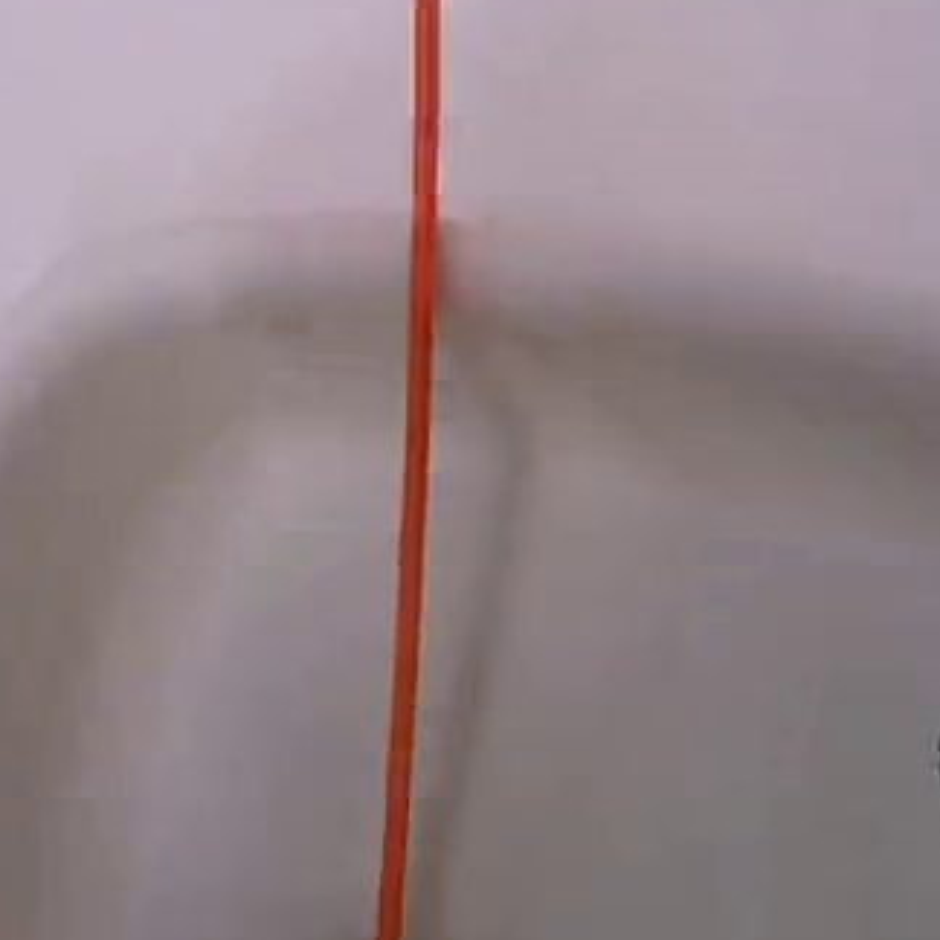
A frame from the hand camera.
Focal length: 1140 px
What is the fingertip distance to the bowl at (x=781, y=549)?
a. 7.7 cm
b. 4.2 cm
a. 7.7 cm
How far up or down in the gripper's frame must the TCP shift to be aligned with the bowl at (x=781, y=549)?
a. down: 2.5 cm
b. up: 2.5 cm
a. down: 2.5 cm
